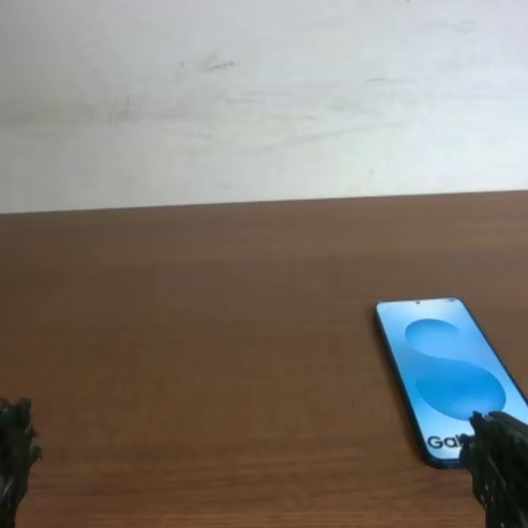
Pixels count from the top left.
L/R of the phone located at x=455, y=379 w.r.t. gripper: right
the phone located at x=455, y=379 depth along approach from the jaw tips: 187 mm
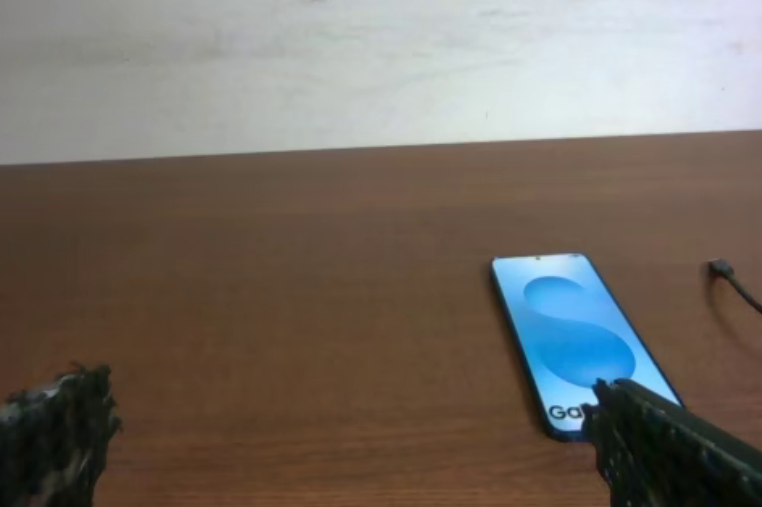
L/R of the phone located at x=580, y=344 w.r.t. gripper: right
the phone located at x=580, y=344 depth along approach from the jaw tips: 185 mm
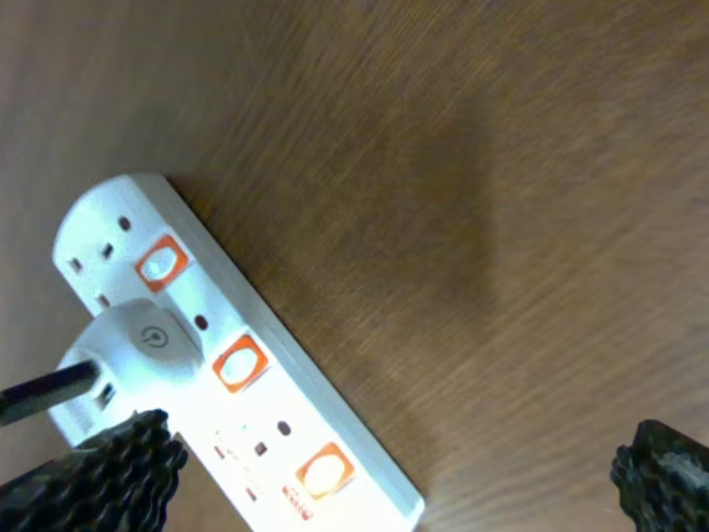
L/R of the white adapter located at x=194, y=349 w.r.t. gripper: left
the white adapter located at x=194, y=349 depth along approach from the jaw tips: 82 mm
